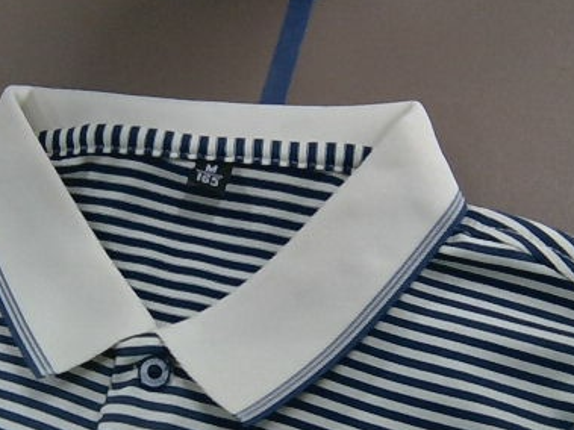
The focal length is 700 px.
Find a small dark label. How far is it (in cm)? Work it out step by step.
Pixel: (211, 174)
Edge pixels: (190, 173), (227, 180)
Apparent size = sqrt((227 - 190)**2 + (180 - 173)**2) = 38 px
Real size ~ 1.4 cm
Depth = focal length * real size / apparent size = 700 * 1.4 / 38 = 25.8 cm
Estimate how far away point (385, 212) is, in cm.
24.3
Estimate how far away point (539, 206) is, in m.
0.25
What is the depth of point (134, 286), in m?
0.26
